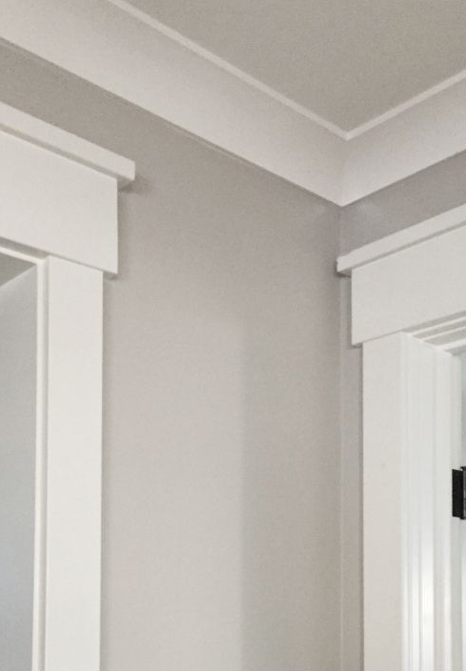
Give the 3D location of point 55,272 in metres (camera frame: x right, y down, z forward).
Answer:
(-0.23, -0.08, 1.25)

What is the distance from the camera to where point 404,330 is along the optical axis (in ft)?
5.12

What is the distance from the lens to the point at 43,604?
117 centimetres

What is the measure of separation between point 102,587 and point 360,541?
1.66ft

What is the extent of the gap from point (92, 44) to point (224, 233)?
14.1 inches

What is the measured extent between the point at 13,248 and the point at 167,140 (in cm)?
35

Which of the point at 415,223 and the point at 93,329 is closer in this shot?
the point at 93,329

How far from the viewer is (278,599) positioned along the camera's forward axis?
1491mm

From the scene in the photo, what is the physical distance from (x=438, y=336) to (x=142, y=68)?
63cm

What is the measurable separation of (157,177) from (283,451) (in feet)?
1.58

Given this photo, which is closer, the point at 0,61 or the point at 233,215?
the point at 0,61

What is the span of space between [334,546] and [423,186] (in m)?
0.62

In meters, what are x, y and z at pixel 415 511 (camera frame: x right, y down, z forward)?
(0.30, 0.28, 1.54)

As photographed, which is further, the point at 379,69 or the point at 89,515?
the point at 379,69

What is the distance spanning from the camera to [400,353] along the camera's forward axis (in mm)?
1558

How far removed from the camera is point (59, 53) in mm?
1296

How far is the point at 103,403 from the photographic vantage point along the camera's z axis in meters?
1.29

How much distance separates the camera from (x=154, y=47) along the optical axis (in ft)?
4.52

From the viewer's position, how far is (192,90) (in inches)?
57.1

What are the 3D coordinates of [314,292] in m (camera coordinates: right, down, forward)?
(0.14, -0.07, 1.65)

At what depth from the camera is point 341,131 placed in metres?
1.65
